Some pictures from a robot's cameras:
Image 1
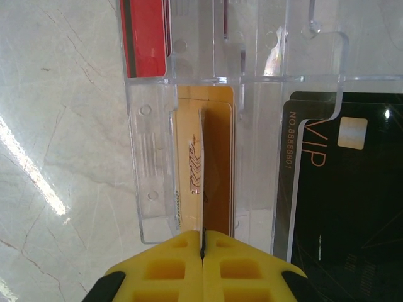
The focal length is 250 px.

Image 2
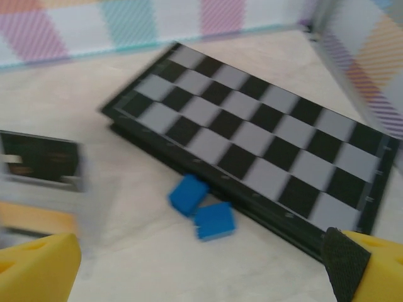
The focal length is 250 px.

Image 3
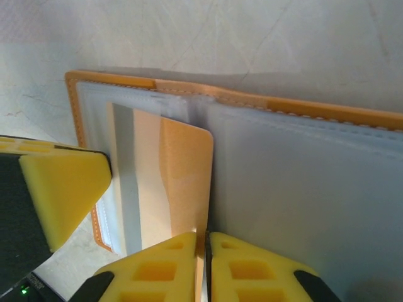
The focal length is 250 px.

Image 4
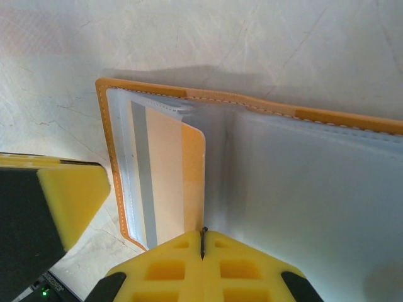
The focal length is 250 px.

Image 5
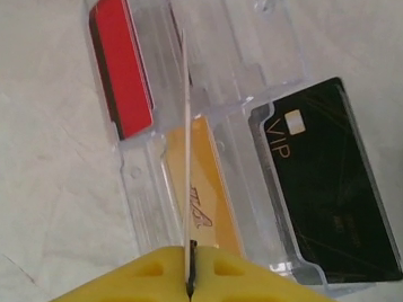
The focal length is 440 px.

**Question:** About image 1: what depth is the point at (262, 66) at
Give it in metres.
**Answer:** about 0.165 m

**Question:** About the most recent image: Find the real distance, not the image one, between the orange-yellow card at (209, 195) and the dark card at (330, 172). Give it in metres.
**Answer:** about 0.063 m

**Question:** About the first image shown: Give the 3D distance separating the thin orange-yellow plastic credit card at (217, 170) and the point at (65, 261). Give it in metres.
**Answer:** about 0.157 m

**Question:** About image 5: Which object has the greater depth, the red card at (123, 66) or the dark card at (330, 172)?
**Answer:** the red card

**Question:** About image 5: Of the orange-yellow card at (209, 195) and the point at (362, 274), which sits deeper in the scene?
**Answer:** the orange-yellow card at (209, 195)

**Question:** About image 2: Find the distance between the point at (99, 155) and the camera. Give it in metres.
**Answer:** about 0.349 m

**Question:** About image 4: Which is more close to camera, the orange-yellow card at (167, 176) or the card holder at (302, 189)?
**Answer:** the card holder

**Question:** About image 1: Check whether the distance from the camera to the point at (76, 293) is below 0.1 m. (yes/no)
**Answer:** no

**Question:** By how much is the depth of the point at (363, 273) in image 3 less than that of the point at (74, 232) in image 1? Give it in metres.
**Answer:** 0.120 m

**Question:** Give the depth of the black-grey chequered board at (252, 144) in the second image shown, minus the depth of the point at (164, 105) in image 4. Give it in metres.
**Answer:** 0.216 m

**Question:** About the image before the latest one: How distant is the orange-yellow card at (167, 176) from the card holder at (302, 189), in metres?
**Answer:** about 0.053 m

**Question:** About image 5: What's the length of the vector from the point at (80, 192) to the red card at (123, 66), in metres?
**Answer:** about 0.087 m

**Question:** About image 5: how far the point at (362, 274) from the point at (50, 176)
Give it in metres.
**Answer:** about 0.191 m

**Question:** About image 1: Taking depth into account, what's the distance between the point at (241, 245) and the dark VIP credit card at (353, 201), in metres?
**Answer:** about 0.045 m

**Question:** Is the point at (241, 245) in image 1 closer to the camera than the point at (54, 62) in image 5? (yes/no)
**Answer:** yes

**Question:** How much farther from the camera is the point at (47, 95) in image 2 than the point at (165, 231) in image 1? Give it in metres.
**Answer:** 0.220 m

